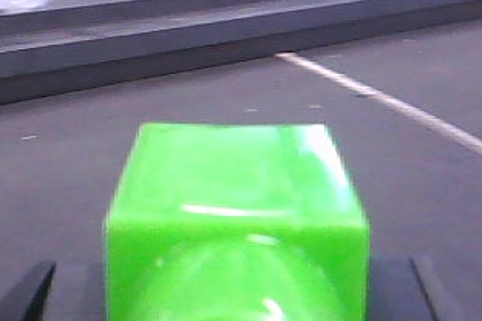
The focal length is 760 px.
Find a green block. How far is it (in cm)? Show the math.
Pixel: (237, 196)
Edge pixels: (107, 310), (366, 310)
Span in the image = 366 − 107 = 259 px
Physical span ≈ 3.4 cm
Depth = focal length × physical span / span in the image = 760 × 3.4 / 259 = 10.0 cm
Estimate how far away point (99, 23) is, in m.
1.333
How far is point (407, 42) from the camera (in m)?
1.388
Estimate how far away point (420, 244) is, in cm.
77.0
